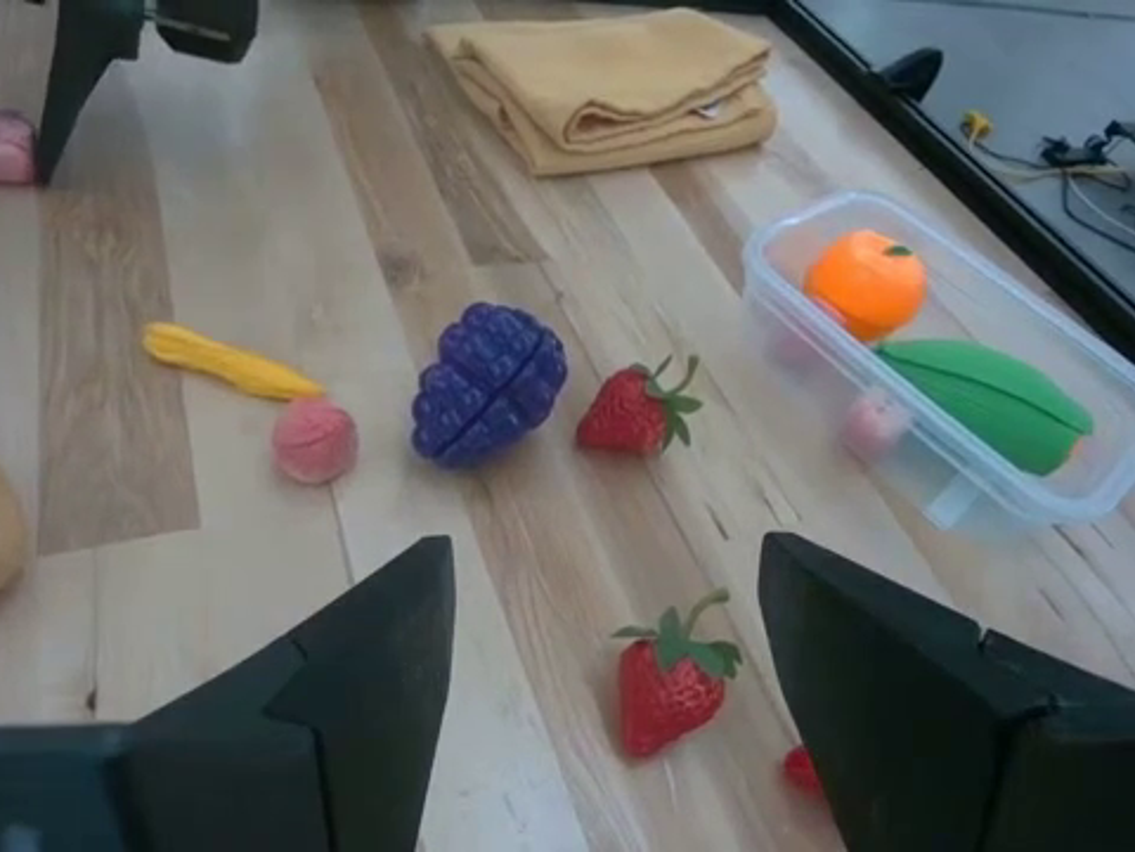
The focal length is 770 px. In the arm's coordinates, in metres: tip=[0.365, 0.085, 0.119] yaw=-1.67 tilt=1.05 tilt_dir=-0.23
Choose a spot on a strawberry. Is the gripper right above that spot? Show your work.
Strawberry: at (672, 666)
Going straight down, the gripper lands at: (459, 801)
Gap right in the picture ≈ 0.056 m
Gap up in the picture ≈ 0.035 m
Picture right, in the arm's axes = (cos(yaw), sin(yaw)) = (cos(-1.67), sin(-1.67)) = (-0.099, -0.995)
Picture up, in the arm's axes = (-sin(yaw), cos(yaw)) = (0.995, -0.099)
Move = gap right × picture right + gap up × picture up = 0.056 × (-0.099, -0.995) + 0.035 × (0.995, -0.099) = (0.029, -0.059) m
New position = tip + move = (0.365, 0.085) + (0.029, -0.059) = (0.394, 0.026) m
Length of the move = √(0.029² + (-0.059)²) = 0.066 m
Lined up (within 0.02 m)? 0.066 ≥ 0.02, so no
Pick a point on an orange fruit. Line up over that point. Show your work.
Orange fruit: at (868, 275)
Going straight down, the gripper lands at: (459, 801)
Gap right in the picture ≈ 0.168 m
Gap up in the picture ≈ 0.224 m
Picture right, in the arm's axes = (cos(yaw), sin(yaw)) = (cos(-1.67), sin(-1.67)) = (-0.099, -0.995)
Picture up, in the arm's axes = (-sin(yaw), cos(yaw)) = (0.995, -0.099)
Move = gap right × picture right + gap up × picture up = 0.168 × (-0.099, -0.995) + 0.224 × (0.995, -0.099) = (0.206, -0.189) m
New position = tip + move = (0.365, 0.085) + (0.206, -0.189) = (0.571, -0.104) m
Length of the move = √(0.206² + (-0.189)²) = 0.280 m
Lined up before the move (within 0.02 m)? 0.280 ≥ 0.02, so no
